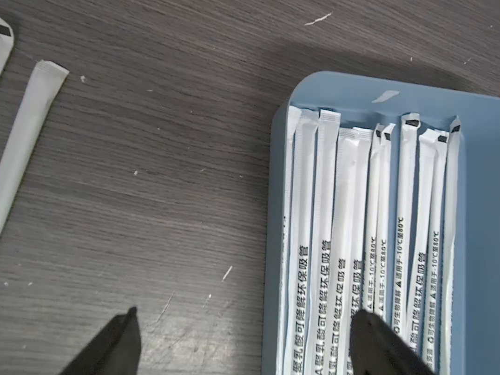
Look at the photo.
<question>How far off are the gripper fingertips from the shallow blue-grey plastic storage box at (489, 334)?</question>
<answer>9.4 inches</answer>
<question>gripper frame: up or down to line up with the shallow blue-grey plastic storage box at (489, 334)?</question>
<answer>down</answer>
